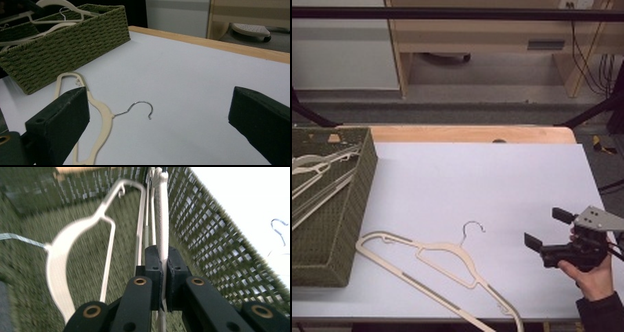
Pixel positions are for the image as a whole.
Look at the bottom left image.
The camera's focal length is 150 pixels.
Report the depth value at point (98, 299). about 22.5 centimeters
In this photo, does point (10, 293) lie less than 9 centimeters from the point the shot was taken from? no
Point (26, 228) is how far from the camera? about 25.0 centimeters
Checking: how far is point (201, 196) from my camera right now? about 21.1 centimeters
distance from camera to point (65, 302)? about 14.8 centimeters
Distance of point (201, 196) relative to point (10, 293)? about 25.4 centimeters
